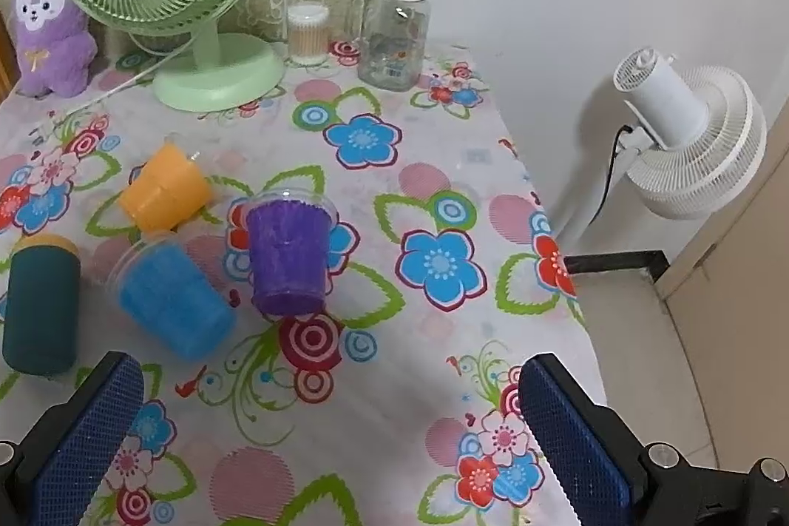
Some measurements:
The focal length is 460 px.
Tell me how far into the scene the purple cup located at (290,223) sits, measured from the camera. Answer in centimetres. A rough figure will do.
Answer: 34cm
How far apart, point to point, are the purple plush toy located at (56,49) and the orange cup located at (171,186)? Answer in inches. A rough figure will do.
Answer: 13in
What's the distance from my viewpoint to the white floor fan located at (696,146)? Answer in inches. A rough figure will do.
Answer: 21in
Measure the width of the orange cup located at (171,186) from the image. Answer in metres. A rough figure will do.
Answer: 0.07m
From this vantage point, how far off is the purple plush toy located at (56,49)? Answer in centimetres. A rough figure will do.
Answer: 51cm
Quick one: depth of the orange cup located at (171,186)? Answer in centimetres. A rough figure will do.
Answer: 37cm
